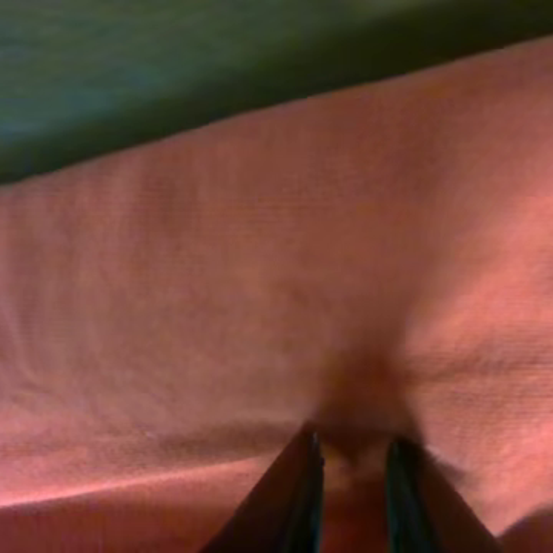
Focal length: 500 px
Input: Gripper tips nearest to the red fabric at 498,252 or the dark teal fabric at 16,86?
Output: red fabric
